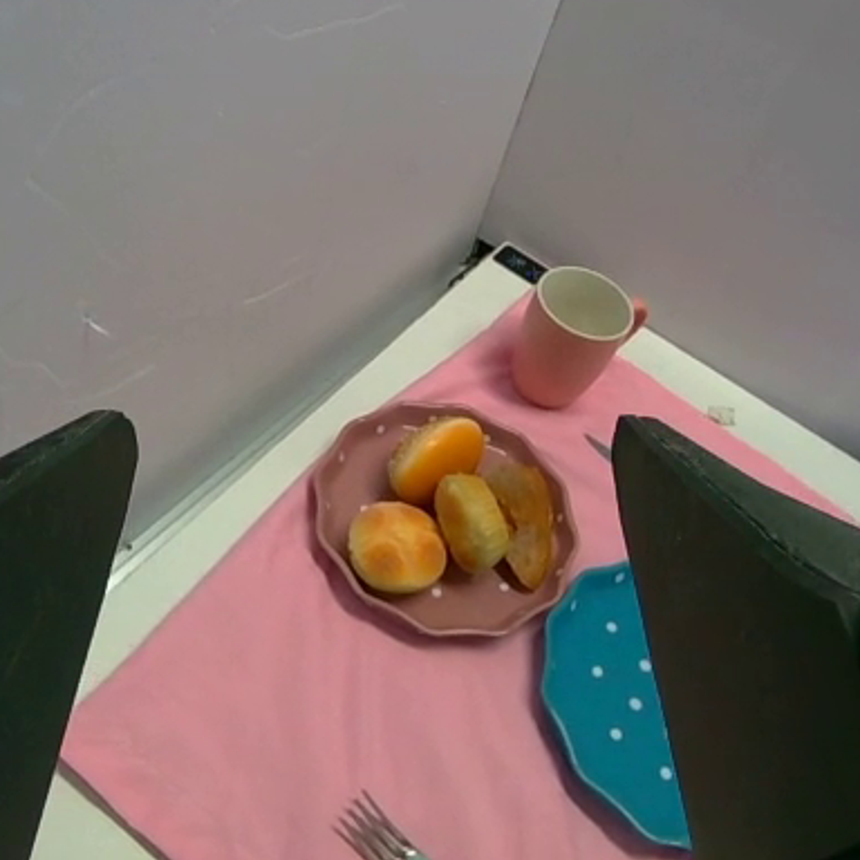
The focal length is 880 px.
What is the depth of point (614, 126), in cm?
77.5
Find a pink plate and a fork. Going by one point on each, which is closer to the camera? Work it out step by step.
Pink plate: pixel (466, 605), depth ≈ 59.7 cm
Fork: pixel (366, 827), depth ≈ 49.2 cm
Compare the depths: 49.2 < 59.7
Closer: fork
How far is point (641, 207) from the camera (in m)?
0.804
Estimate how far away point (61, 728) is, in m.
0.122
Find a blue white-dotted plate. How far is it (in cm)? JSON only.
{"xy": [601, 688], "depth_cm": 58.0}
